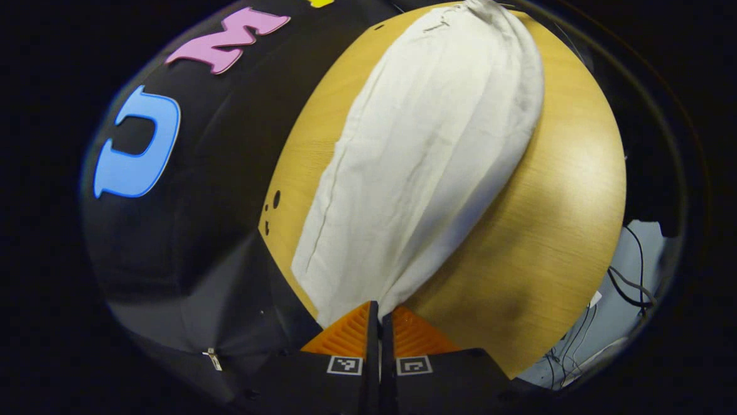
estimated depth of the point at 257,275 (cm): 55.3
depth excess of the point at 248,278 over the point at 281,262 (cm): 12.6
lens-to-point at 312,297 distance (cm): 27.3
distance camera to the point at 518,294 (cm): 8.3
